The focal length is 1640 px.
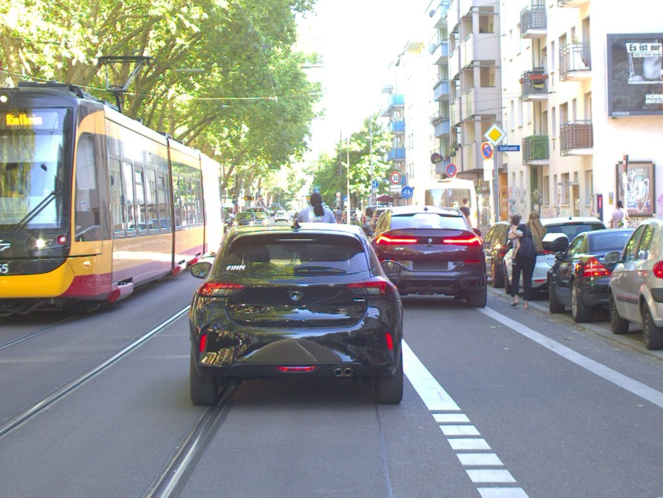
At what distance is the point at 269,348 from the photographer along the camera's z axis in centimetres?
1226

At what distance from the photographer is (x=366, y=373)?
12.5 metres

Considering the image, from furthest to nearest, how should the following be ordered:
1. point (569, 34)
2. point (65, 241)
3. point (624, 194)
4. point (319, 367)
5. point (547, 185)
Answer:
point (547, 185), point (569, 34), point (624, 194), point (65, 241), point (319, 367)

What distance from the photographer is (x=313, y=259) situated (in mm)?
12616

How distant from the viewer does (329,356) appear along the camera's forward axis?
12258 millimetres

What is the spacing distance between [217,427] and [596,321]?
1177 centimetres

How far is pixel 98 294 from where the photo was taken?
2461 centimetres

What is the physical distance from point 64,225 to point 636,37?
3504 cm

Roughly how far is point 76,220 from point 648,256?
8.67 metres

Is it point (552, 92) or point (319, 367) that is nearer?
point (319, 367)

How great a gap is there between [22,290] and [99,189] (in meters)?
2.08

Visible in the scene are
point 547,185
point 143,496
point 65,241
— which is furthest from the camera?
point 547,185

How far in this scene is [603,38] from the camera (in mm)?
59350

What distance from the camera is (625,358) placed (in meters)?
17.9

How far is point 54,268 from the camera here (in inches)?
935

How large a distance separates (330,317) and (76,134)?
42.1 ft

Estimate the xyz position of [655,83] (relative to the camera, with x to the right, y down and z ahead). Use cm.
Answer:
(1095, -553, 5525)

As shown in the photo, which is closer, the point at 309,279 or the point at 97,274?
the point at 309,279

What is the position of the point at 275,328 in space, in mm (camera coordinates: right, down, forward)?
(-414, 586, 12183)

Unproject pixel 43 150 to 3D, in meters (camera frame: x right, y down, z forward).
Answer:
(-4.30, -1.46, 24.40)

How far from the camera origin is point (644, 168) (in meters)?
55.7

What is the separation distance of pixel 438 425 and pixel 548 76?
189 feet

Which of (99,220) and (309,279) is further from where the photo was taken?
(99,220)
